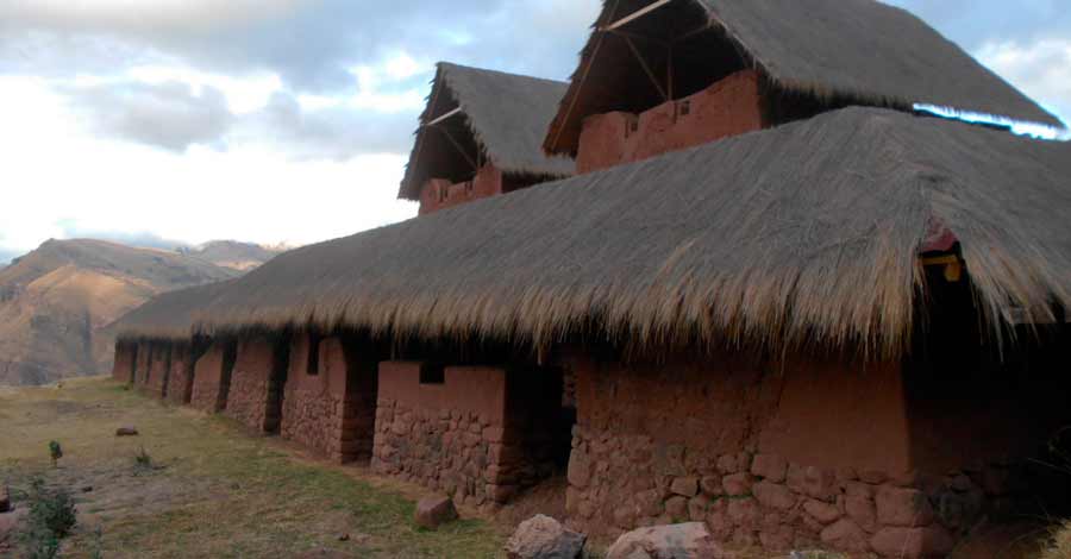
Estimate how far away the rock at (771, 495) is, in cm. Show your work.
Opposite edges: (752, 489), (795, 501)
True span ≈ 28.7 cm
Apparent span = √((795 - 752)² + (501 - 489)²) = 45 px
Focal length ≈ 830 px
Depth = focal length × true span / apparent span = 830 × 28.7 / 45 = 529.4 cm
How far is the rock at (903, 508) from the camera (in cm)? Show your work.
Opposite edges: (875, 505), (929, 505)
True span ≈ 30.1 cm
Apparent span = 929 - 875 = 54 px
Depth = focal length × true span / apparent span = 830 × 30.1 / 54 = 462.6 cm
